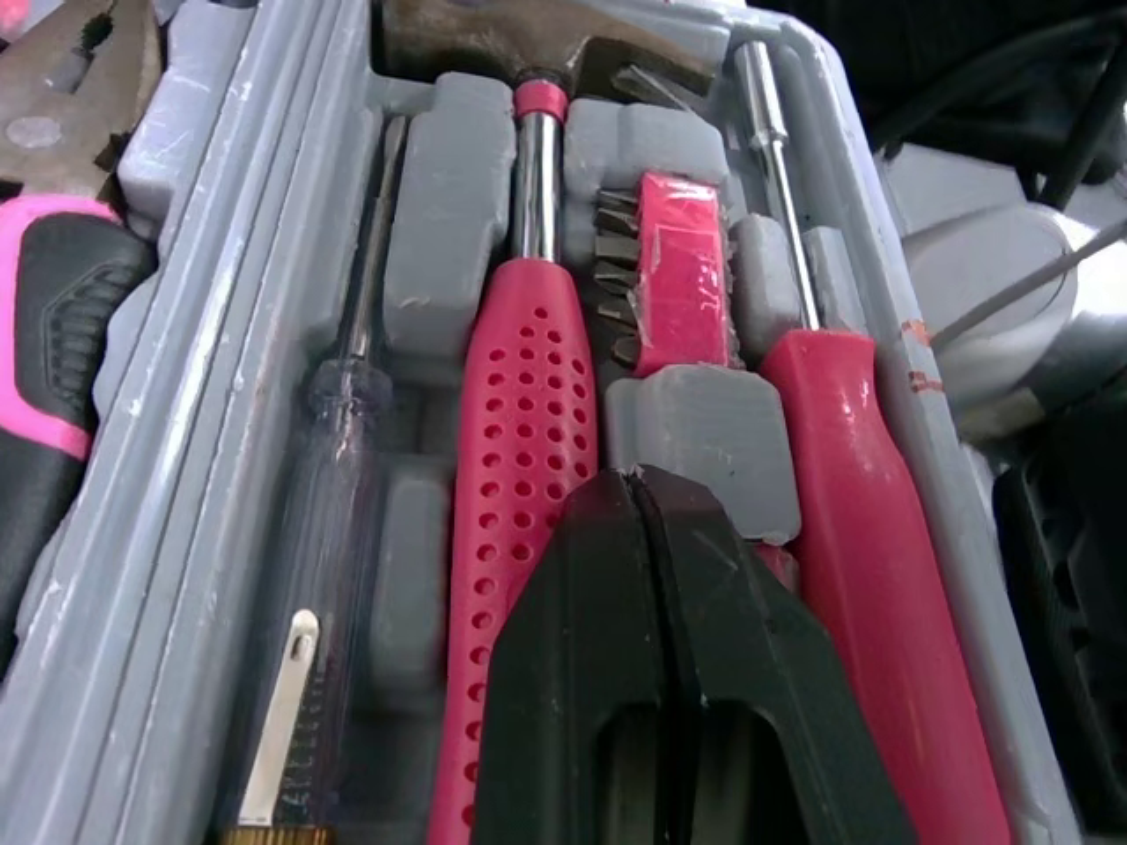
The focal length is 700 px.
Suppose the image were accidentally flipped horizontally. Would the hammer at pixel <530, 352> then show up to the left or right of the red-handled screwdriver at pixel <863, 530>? right
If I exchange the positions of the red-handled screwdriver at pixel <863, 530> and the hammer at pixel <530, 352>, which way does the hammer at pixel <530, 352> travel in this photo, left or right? right
